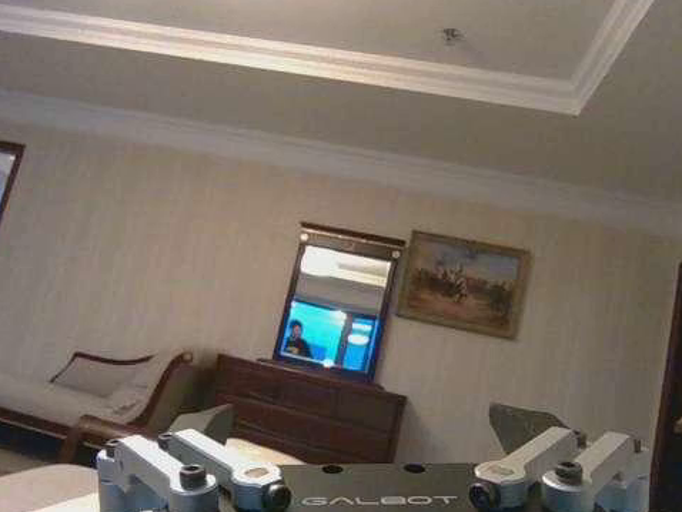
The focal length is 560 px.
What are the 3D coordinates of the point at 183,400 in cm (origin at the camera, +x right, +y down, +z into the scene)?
(-93.3, 85.4, 326.3)

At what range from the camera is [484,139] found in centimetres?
342.9

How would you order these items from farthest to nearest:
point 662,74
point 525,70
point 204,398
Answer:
point 204,398 > point 525,70 > point 662,74

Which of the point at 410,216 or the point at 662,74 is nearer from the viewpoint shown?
the point at 662,74

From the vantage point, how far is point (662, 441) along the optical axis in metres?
3.277

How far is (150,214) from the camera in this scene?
4068mm

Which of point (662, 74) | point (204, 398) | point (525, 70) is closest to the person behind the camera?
point (662, 74)

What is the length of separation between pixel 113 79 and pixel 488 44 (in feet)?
7.958

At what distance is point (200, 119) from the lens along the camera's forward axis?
406.3cm

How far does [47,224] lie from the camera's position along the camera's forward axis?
4.133 meters

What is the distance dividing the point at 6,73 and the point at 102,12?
132.4 cm

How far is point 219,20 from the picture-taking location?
9.939ft

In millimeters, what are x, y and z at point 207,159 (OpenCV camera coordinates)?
(-973, -702, 4121)

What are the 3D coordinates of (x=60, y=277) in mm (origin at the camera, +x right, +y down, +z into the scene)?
(-2035, 157, 4027)

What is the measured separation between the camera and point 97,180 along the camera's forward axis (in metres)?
4.173

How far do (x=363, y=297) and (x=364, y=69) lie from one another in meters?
1.450

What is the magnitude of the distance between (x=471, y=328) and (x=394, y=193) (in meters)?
1.060

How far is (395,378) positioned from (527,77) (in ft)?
6.377

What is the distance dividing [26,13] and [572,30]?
302.2 centimetres

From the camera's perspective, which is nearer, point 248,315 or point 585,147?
point 585,147

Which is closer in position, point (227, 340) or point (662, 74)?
point (662, 74)

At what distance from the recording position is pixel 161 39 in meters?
3.234

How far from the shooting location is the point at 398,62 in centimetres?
302.6
